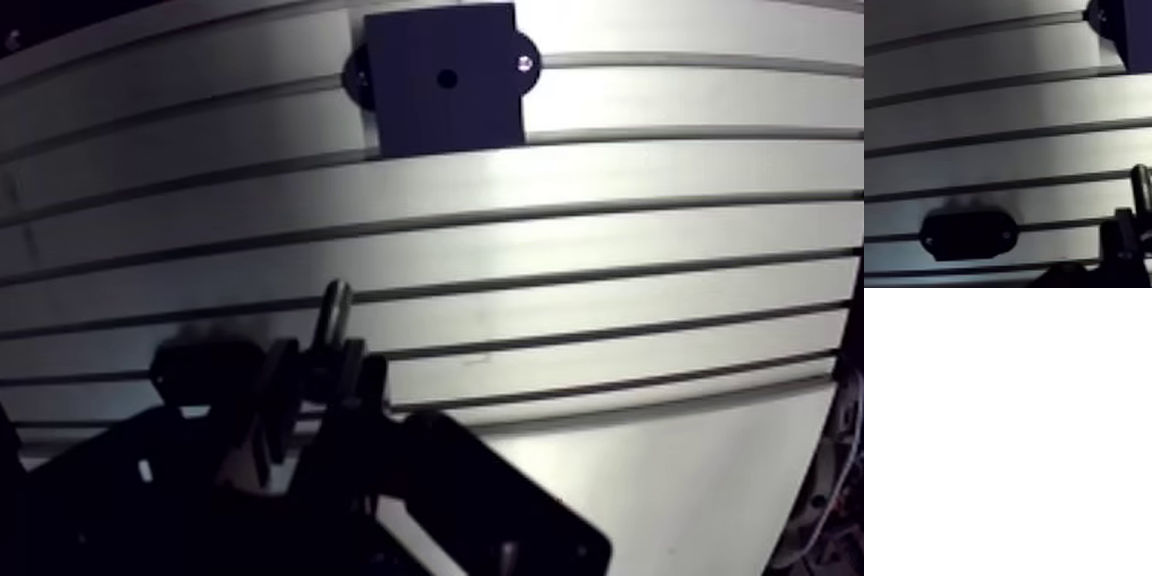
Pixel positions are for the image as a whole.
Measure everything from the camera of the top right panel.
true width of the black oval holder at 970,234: 4.7 centimetres
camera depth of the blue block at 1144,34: 28.2 centimetres
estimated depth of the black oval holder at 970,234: 42.5 centimetres
